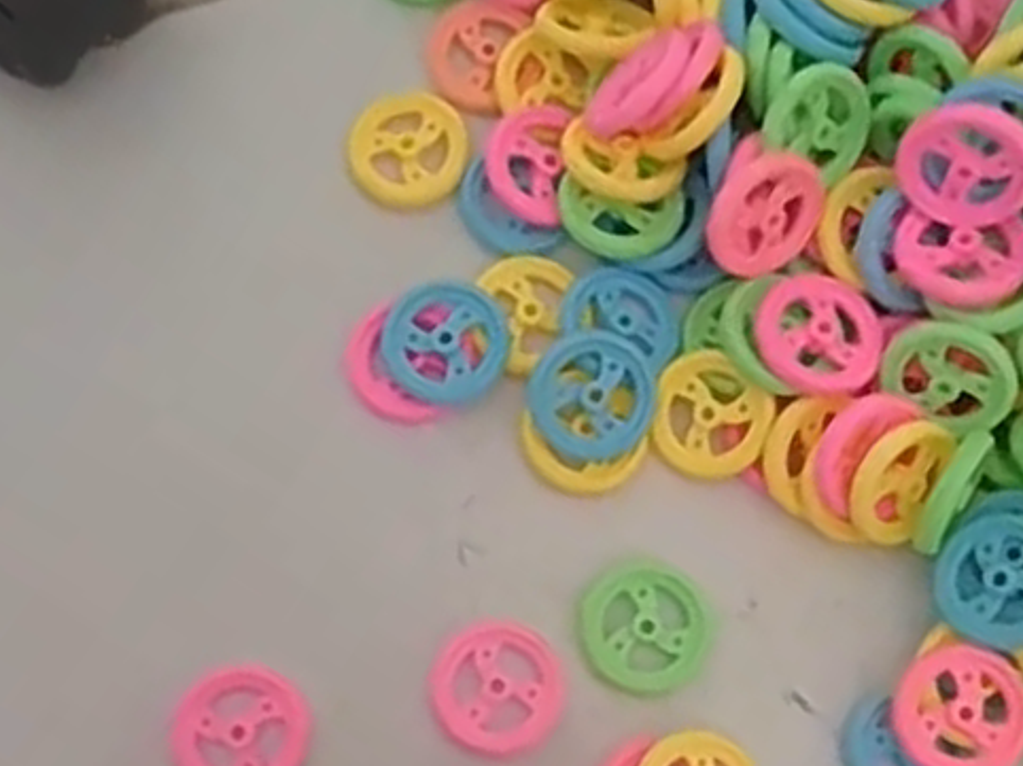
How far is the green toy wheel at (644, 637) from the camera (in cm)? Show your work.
Edge pixels: (643, 558), (643, 699)
Real size ≈ 3.3 cm
Size in pixels = 699 - 558 = 141 px
Focal length ≈ 1350 px
Distance = focal length · real size / size in pixels = 1350 · 3.3 / 141 = 31.6 cm
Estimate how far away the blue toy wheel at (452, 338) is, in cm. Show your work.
Edge pixels: (378, 346), (510, 346)
Real size ≈ 3.1 cm
Size in pixels = 510 - 378 = 132 px
Distance = focal length · real size / size in pixels = 1350 · 3.1 / 132 = 31.7 cm
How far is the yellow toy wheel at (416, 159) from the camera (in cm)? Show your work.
Edge pixels: (344, 152), (472, 152)
Real size ≈ 3.1 cm
Size in pixels = 472 - 344 = 128 px
Distance = focal length · real size / size in pixels = 1350 · 3.1 / 128 = 32.7 cm
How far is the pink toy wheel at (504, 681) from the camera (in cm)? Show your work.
Edge pixels: (495, 621), (495, 759)
Real size ≈ 3.1 cm
Size in pixels = 759 - 621 = 138 px
Distance = focal length · real size / size in pixels = 1350 · 3.1 / 138 = 30.3 cm
